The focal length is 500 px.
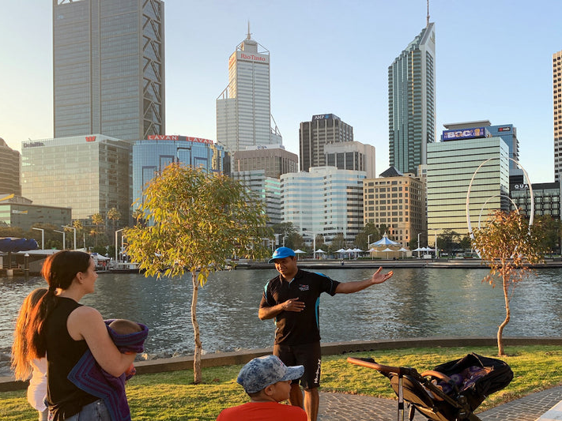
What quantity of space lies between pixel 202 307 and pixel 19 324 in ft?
109

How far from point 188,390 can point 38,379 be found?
467cm

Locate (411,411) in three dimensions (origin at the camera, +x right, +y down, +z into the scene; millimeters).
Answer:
(1237, 1912, 4747)

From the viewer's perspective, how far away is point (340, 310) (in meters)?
31.6

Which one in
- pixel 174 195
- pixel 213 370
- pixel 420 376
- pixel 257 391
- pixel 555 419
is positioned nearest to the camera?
pixel 257 391

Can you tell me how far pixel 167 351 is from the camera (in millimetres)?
19840

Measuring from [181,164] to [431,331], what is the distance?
54.7 feet

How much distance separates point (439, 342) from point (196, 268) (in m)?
7.76

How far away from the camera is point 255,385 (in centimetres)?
330

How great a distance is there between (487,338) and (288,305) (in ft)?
37.3

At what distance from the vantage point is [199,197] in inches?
409

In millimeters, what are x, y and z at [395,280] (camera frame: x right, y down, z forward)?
(13792, 8472, 60285)

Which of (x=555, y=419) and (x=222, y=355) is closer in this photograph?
(x=555, y=419)

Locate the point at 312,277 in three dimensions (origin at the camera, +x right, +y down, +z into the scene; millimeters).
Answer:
(393, 835, 6246)

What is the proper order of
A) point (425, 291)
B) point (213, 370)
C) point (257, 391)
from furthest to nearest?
point (425, 291)
point (213, 370)
point (257, 391)

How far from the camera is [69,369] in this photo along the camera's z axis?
129 inches

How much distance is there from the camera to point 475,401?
4.55 m

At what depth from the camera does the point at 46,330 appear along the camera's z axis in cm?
328

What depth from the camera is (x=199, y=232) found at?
10500 millimetres

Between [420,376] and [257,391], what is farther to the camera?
[420,376]

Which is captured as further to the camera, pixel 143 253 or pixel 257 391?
pixel 143 253

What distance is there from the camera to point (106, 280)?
234 ft

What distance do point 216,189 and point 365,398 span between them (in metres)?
4.97
